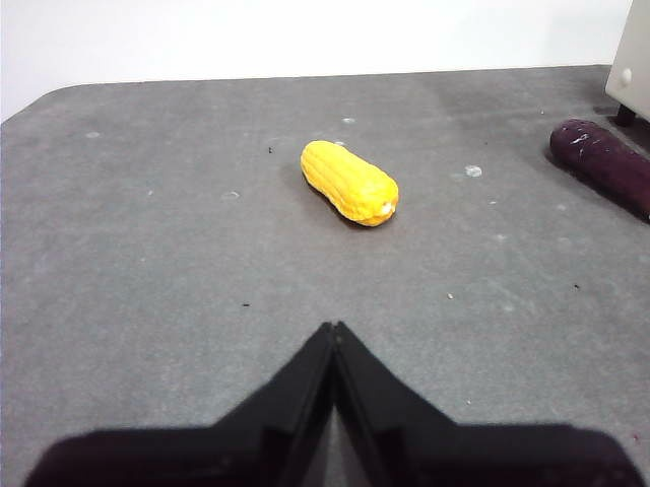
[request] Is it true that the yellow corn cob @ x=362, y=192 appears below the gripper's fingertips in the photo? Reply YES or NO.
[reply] NO
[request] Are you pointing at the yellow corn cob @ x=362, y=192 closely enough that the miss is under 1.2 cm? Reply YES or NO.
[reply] NO
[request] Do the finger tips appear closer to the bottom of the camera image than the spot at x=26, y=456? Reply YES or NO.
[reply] NO
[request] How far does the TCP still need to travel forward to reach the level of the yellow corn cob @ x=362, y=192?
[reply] 0.236 m
